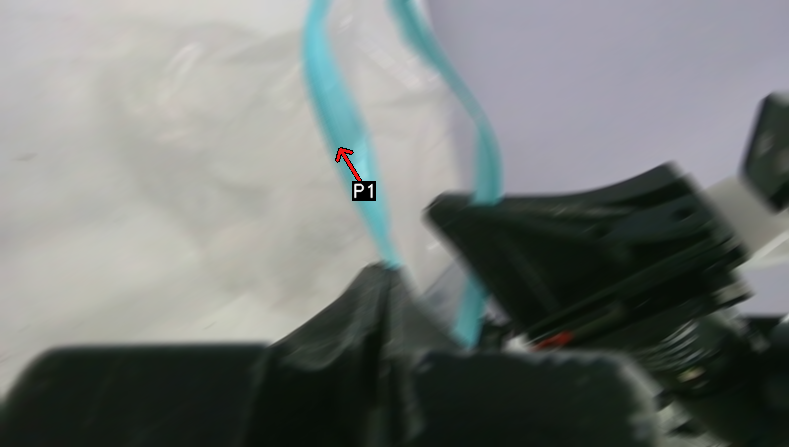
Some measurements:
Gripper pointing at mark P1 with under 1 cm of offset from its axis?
No
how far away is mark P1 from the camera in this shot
Mark P1 sits about 19.5 cm away.
